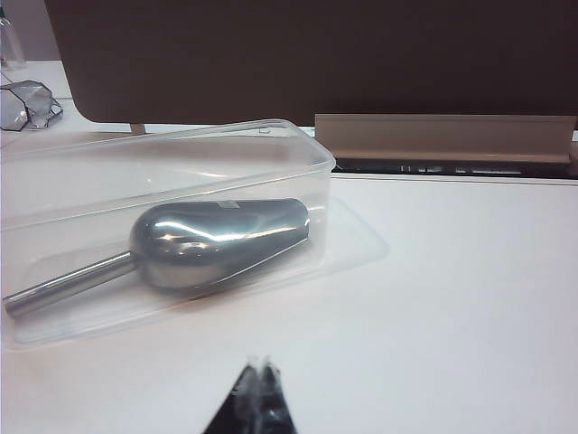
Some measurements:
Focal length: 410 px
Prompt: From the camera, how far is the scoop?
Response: 0.342m

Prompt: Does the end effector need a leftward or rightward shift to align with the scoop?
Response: left

